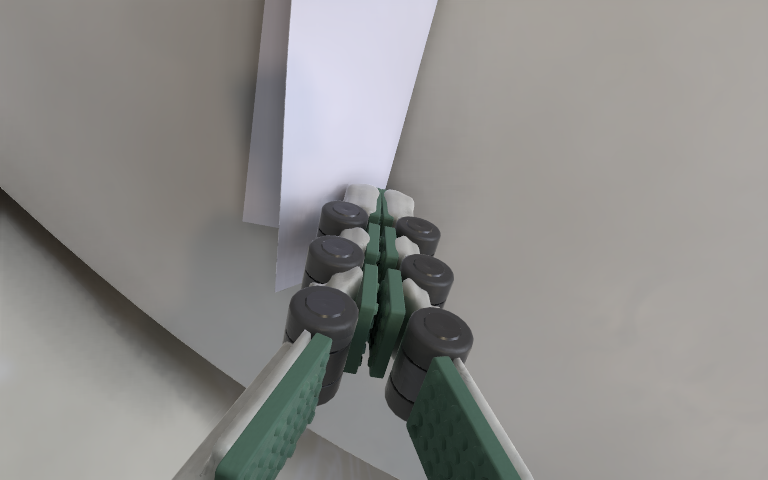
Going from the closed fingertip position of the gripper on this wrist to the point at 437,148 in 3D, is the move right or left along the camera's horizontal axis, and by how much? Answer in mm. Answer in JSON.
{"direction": "right", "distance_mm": 25}

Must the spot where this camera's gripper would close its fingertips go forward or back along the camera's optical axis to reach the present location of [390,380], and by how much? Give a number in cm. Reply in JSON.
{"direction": "back", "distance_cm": 4.9}

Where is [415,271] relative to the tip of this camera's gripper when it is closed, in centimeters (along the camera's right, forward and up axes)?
(1.2, -3.8, -1.0)

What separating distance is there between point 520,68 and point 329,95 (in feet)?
0.24

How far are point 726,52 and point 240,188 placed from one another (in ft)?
0.64

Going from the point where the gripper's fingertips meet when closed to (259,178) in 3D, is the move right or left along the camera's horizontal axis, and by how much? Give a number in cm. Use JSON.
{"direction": "left", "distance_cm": 4.8}

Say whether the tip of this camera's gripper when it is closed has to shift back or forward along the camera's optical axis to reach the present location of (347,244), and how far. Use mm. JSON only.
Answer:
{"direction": "back", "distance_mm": 36}

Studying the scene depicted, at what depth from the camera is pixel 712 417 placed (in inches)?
10.07

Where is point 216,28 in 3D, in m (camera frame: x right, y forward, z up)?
(-0.059, 0.152, 0.075)

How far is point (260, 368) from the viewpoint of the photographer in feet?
0.76

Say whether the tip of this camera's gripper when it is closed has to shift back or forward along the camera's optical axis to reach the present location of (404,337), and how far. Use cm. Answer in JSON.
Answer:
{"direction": "back", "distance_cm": 5.4}

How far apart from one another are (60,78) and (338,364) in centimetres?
15.6

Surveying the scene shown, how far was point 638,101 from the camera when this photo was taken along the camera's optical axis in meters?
0.17

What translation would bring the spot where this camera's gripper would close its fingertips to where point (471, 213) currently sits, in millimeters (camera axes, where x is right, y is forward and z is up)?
(42, 39, 10)

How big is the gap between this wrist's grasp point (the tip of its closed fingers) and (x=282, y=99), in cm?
6.1

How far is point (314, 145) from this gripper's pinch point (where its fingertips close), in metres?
0.04

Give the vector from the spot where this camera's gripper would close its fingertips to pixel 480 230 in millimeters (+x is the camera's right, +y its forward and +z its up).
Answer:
(47, 43, 3)

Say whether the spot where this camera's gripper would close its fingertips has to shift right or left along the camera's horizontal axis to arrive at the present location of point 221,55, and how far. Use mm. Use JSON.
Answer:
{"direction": "left", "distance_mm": 56}

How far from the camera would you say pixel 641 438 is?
264 millimetres

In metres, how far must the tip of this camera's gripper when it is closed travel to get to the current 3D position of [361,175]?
0.03
